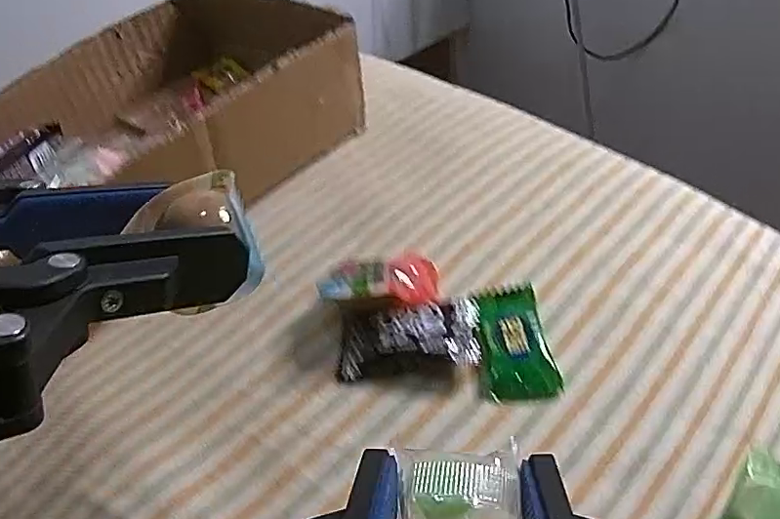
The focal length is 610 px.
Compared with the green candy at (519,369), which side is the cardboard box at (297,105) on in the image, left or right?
left
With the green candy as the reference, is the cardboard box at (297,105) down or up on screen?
up
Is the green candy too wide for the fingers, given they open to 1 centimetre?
yes
